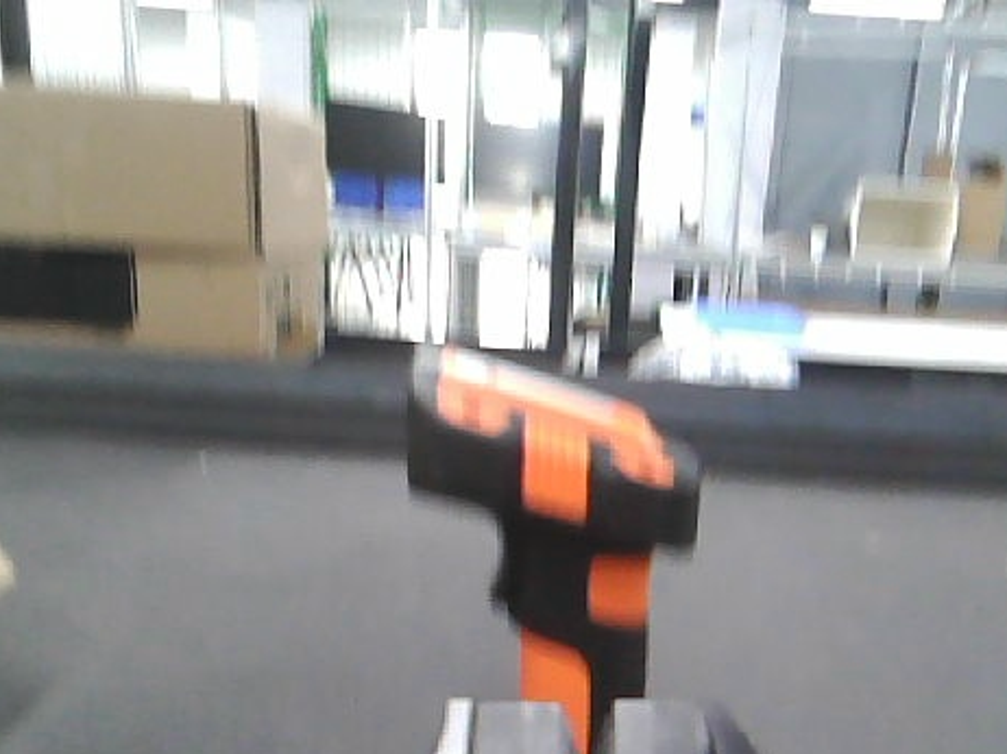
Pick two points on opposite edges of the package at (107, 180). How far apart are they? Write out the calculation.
Physical size ≈ 13.0 cm
Endpoints: (104, 248), (111, 95)
Size in pixels = √((111 - 104)² + (248 - 95)²) = 153 px
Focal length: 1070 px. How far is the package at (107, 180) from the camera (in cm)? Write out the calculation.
Distance from the camera = focal length × physical size / size in pixels = 1070 × 13.0 / 153 = 90.9 cm
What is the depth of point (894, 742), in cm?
51.3
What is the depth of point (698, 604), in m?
0.667
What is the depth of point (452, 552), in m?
0.738
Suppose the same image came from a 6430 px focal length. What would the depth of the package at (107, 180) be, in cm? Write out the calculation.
Distance from the camera = focal length × physical size / size in pixels = 6430 × 13.0 / 153 = 546.3 cm
